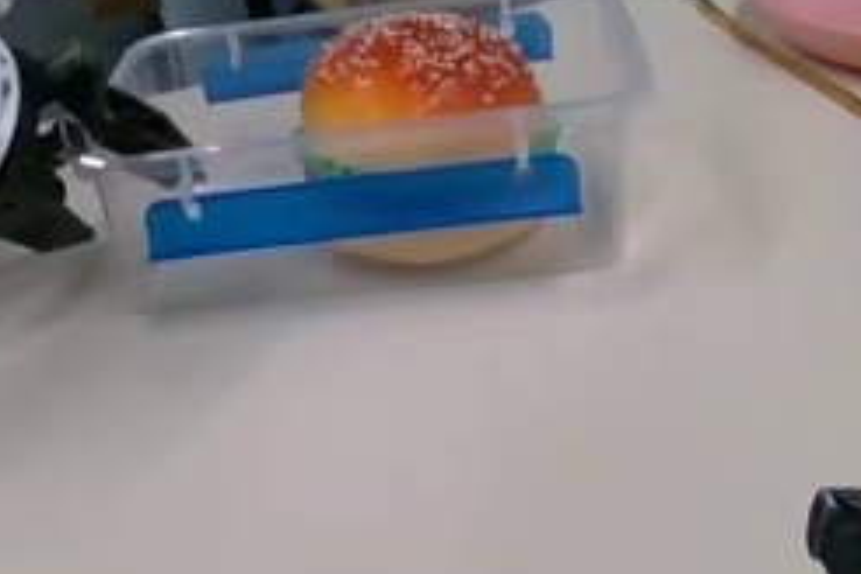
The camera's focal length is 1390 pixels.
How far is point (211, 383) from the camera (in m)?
0.466
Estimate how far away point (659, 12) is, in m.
0.669
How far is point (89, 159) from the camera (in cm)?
47.5
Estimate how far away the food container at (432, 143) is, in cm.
46.5
